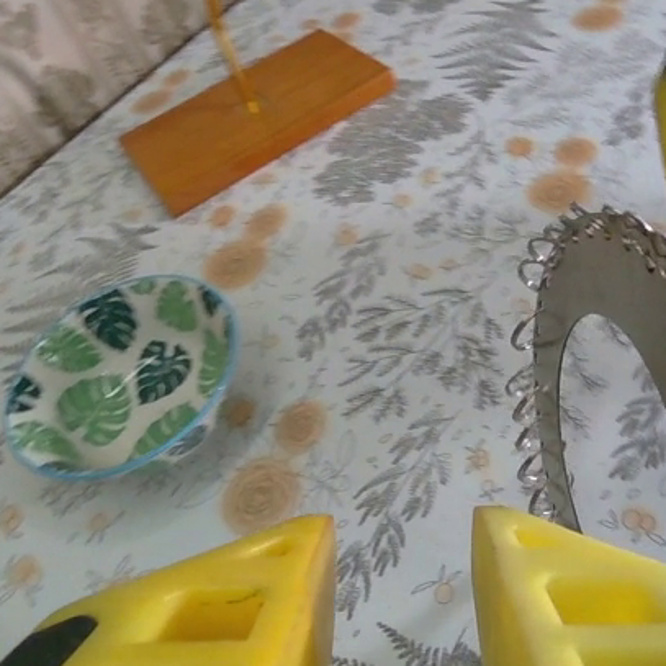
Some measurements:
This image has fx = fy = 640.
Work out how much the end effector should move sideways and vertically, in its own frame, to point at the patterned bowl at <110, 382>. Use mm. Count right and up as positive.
-165, -126

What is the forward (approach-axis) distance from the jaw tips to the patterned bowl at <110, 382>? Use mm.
241

